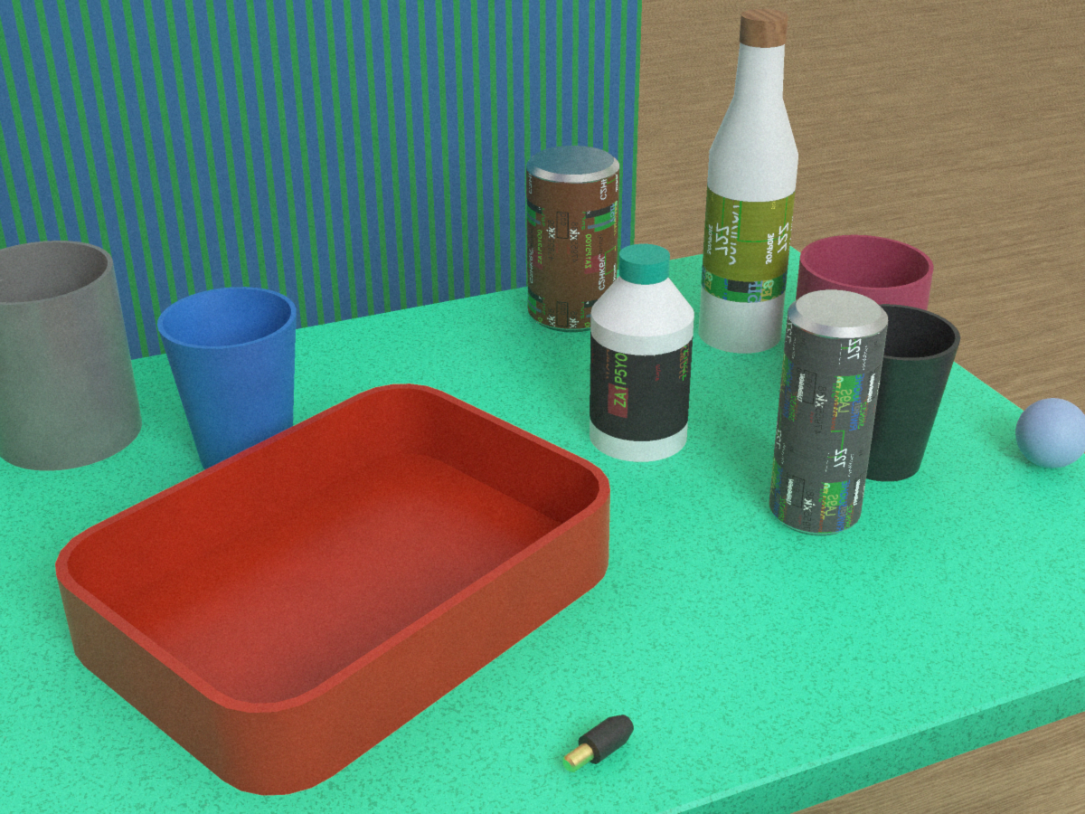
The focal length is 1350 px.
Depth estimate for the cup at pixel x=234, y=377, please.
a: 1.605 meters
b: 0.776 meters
b
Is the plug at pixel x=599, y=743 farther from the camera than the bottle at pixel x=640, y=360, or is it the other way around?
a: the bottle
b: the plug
a
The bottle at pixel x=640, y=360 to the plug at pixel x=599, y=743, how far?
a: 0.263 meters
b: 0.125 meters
a
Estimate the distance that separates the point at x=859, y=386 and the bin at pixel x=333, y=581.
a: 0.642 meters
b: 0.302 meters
b
